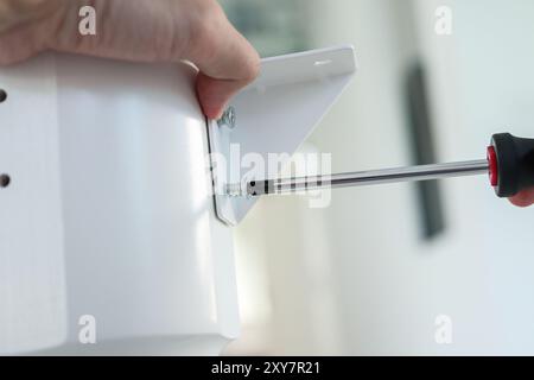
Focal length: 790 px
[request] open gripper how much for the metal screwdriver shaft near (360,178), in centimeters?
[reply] approximately 0.5 cm
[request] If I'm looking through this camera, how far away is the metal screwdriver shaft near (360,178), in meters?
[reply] approximately 0.292 m
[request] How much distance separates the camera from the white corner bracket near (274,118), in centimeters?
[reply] approximately 32.1 cm
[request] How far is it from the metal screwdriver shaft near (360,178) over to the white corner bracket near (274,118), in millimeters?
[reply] approximately 49 mm
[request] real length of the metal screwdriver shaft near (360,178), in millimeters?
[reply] approximately 95 mm
